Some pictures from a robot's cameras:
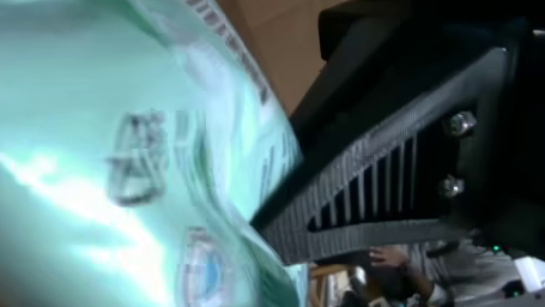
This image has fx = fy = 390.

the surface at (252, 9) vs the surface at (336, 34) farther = the surface at (252, 9)
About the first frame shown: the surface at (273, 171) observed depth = 0.090 m
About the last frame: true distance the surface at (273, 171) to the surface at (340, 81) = 0.034 m
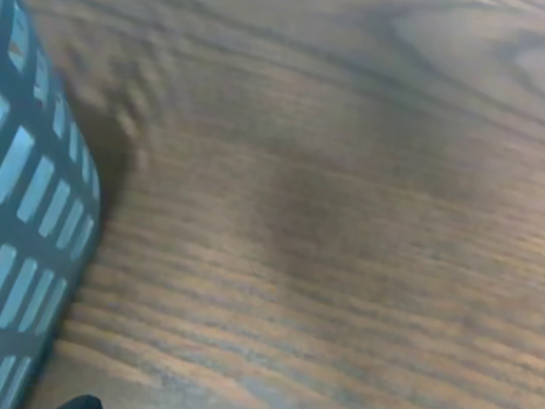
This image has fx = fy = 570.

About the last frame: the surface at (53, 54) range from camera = 0.368 m
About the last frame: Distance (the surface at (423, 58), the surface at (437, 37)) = 0.020 m
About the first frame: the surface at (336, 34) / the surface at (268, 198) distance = 0.063 m
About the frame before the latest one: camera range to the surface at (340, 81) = 0.107 m
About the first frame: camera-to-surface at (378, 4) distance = 0.126 m
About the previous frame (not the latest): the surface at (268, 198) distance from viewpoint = 0.090 m
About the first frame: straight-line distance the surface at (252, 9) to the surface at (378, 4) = 0.753 m
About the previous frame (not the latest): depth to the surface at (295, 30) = 0.843 m
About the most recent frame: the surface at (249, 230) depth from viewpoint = 0.329 m
